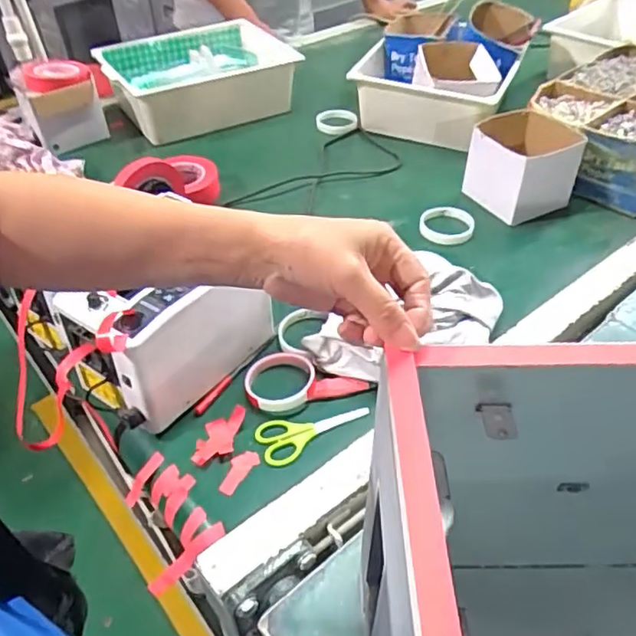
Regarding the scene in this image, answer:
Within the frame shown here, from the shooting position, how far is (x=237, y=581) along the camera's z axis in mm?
556

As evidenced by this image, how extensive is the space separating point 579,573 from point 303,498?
27.0cm

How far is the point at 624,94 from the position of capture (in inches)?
41.59

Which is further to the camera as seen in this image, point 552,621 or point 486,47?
point 486,47

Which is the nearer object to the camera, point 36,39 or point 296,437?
point 296,437

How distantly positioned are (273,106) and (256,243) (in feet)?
3.134

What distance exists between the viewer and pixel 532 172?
92.4 cm

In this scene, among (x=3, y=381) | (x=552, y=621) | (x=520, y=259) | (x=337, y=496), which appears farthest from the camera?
(x=3, y=381)

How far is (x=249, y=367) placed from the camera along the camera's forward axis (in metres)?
0.747

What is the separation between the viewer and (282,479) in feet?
2.080

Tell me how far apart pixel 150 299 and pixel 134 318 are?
2.5cm

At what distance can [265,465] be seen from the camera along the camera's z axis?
0.650 meters

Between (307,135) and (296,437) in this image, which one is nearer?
(296,437)

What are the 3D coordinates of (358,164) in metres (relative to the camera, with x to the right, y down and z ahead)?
(0.074, -0.282, 1.111)

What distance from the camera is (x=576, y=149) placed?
2.942 feet

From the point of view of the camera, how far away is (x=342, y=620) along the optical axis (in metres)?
0.537

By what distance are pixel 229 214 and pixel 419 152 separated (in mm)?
899

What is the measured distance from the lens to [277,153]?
116.5 centimetres

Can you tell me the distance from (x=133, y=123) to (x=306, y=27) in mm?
620

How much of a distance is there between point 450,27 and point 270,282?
1108 mm

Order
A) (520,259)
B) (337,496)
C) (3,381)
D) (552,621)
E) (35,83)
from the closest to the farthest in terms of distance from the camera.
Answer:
(552,621) < (337,496) < (520,259) < (35,83) < (3,381)

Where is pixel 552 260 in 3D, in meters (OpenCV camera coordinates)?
(0.356, -0.086, 0.916)

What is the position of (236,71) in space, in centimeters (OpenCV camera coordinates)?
(-15.8, -47.8, 117.4)
